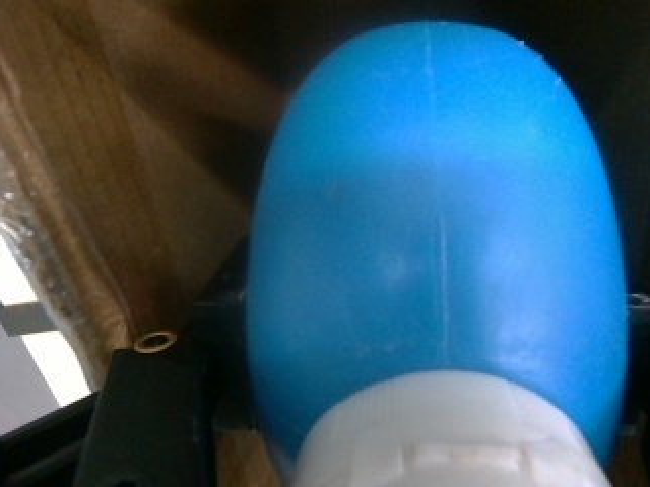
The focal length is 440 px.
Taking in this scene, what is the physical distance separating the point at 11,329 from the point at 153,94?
28.7 cm

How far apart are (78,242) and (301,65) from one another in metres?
0.150

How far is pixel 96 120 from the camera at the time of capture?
2.79 inches

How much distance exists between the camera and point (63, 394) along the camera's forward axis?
0.322m

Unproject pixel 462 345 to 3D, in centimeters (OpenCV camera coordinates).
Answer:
(2.0, 1.5, 6.2)

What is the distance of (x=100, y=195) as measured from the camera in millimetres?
72

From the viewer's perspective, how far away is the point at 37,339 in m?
0.305

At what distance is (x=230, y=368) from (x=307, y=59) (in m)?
0.149

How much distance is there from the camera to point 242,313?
82 mm

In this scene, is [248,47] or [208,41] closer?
[208,41]

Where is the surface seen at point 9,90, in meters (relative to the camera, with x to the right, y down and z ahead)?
(-0.037, -0.018, 0.056)

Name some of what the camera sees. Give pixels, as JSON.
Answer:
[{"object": "rounded blue plastic bottle", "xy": [435, 203]}, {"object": "white cap", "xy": [451, 447]}]

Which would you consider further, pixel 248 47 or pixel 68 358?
pixel 68 358

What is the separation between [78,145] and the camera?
0.219 feet

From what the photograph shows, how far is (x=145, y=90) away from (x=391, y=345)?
0.065 m

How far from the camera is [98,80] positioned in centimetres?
7.2

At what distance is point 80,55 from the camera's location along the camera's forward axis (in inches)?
2.67

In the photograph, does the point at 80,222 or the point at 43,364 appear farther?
the point at 43,364
